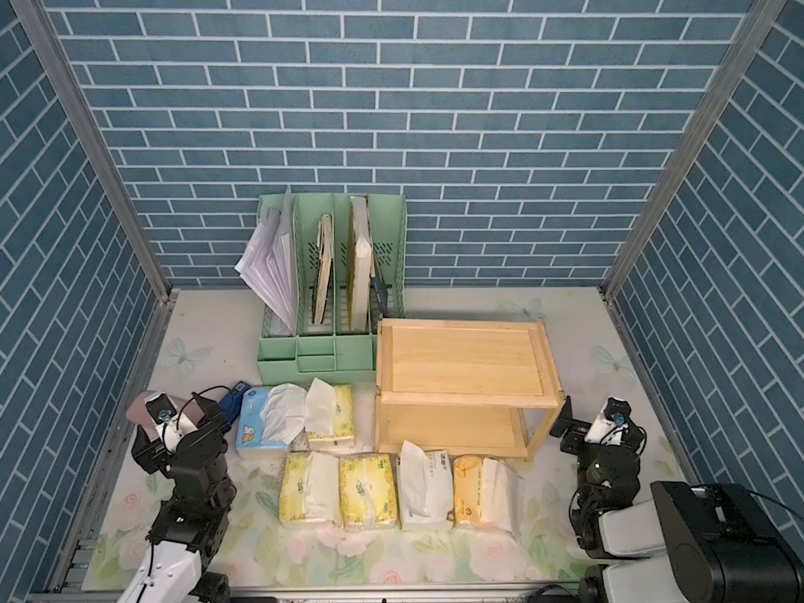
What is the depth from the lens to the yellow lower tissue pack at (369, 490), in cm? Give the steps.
Real size ~ 10.3 cm
Opposite edges: (341, 490), (397, 490)
Apparent size = 397 - 341 = 56 px
Focal length ~ 470 px
Depth = focal length * real size / apparent size = 470 * 10.3 / 56 = 86.4 cm
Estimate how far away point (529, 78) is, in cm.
86.6
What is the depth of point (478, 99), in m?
0.893
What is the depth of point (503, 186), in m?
1.041
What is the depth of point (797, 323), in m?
0.731
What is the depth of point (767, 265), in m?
0.783
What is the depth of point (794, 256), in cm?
73.4
